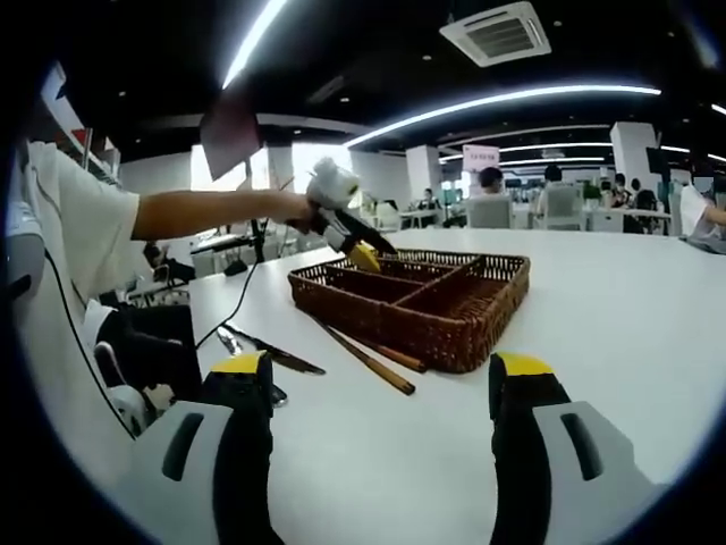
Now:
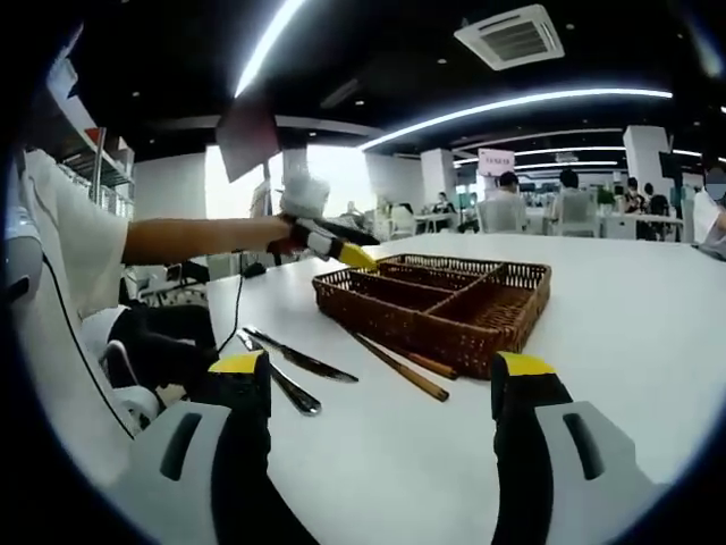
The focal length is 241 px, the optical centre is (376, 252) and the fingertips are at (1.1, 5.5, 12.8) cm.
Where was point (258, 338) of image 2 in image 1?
[236, 334]
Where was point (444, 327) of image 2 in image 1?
[409, 318]
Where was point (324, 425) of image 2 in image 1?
[290, 417]
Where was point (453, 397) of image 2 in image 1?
[419, 391]
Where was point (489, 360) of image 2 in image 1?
[458, 352]
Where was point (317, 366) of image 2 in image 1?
[287, 358]
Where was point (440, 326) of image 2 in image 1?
[406, 317]
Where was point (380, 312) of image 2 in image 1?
[351, 305]
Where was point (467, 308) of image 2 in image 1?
[439, 299]
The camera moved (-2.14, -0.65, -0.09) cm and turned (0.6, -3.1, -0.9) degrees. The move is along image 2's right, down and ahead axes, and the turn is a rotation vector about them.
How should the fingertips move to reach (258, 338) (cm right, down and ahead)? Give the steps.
In image 1: (236, 334)
Lens distortion: too large to triangulate
Depth ≈ 30.1 cm
Right of the camera ≈ -17.1 cm
Down from the camera ≈ 12.6 cm
From the fingertips = (right, down, depth) - fingertips = (-17.1, 12.6, 30.1) - (1.1, 5.5, 12.8) = (-18.2, 7.1, 17.3) cm
Between the fingers? no
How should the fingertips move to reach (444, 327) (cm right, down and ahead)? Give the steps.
In image 1: (409, 318)
Lens distortion: too large to triangulate
Depth ≈ 21.3 cm
Right of the camera ≈ 6.4 cm
Down from the camera ≈ 7.1 cm
From the fingertips = (right, down, depth) - fingertips = (6.4, 7.1, 21.3) - (1.1, 5.5, 12.8) = (5.3, 1.6, 8.5) cm
Between the fingers? no
